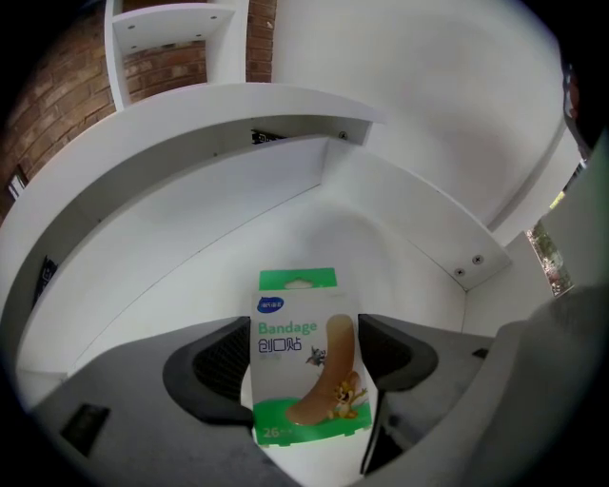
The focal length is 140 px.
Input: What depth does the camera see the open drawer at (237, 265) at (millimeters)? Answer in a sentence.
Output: As far as I can tell, the open drawer at (237, 265) is 138 mm from the camera.
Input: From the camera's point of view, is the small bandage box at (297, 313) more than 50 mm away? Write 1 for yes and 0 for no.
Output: 1
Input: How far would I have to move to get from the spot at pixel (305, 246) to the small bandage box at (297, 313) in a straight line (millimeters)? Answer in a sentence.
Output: Between the spot at pixel (305, 246) and the small bandage box at (297, 313), the distance is 86 mm.
